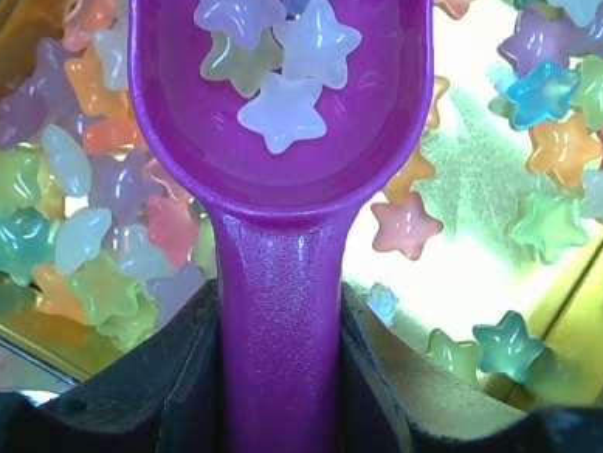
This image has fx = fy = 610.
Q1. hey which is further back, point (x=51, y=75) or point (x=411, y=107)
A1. Point (x=51, y=75)

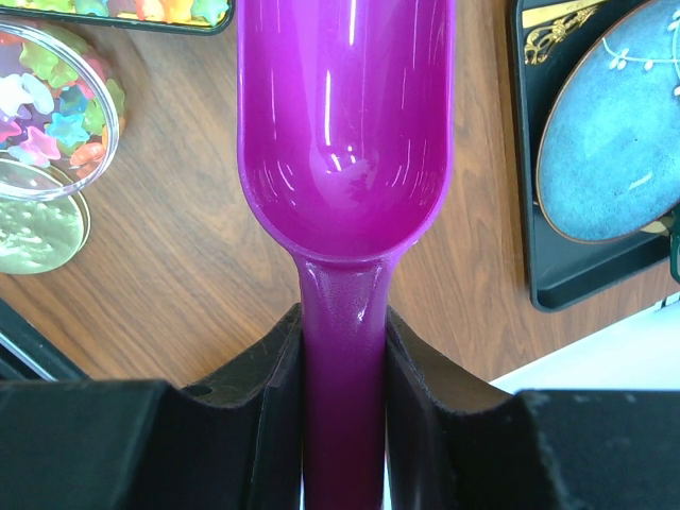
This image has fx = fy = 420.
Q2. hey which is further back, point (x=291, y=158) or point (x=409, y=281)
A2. Point (x=409, y=281)

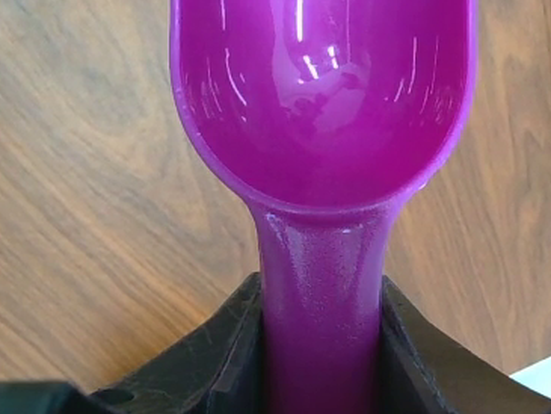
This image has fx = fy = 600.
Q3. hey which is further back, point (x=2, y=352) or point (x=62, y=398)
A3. Point (x=2, y=352)

